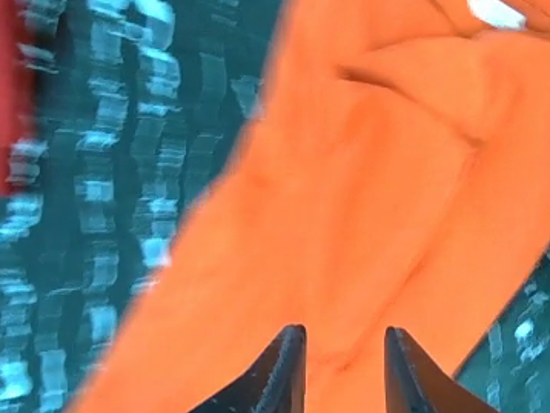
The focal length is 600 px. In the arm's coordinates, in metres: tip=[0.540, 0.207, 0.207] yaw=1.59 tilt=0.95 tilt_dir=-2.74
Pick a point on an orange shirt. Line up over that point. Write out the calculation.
Orange shirt: pixel (424, 145)
Going straight down, the gripper lands at: (511, 291)
Offset right in the picture ~ -0.042 m
Offset up in the picture ~ 0.077 m
Picture right, in the arm's axes = (cos(yaw), sin(yaw)) = (cos(1.59), sin(1.59)) = (-0.019, 1.000)
Picture up, in the arm's axes = (-sin(yaw), cos(yaw)) = (-1.000, -0.019)
Move = offset right * picture right + offset up * picture up = -0.042 * (-0.019, 1.000) + 0.077 * (-1.000, -0.019) = (-0.076, -0.043) m
Target = tip + move = (0.540, 0.207) + (-0.076, -0.043) = (0.464, 0.164) m
Distance to move = sqrt((-0.076)**2 + (-0.043)**2) = 0.087 m
Lined up before moving (within 0.02 m)? 0.087 >= 0.02, so no
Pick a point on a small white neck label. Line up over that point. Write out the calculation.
Small white neck label: pixel (486, 6)
Going straight down, the gripper lands at: (511, 291)
Offset right in the picture ~ -0.007 m
Offset up in the picture ~ 0.143 m
Picture right, in the arm's axes = (cos(yaw), sin(yaw)) = (cos(1.59), sin(1.59)) = (-0.019, 1.000)
Picture up, in the arm's axes = (-sin(yaw), cos(yaw)) = (-1.000, -0.019)
Move = offset right * picture right + offset up * picture up = -0.007 * (-0.019, 1.000) + 0.143 * (-1.000, -0.019) = (-0.143, -0.010) m
Target = tip + move = (0.540, 0.207) + (-0.143, -0.010) = (0.397, 0.197) m
Distance to move = sqrt((-0.143)**2 + (-0.010)**2) = 0.143 m
Lined up before moving (within 0.02 m)? 0.143 >= 0.02, so no
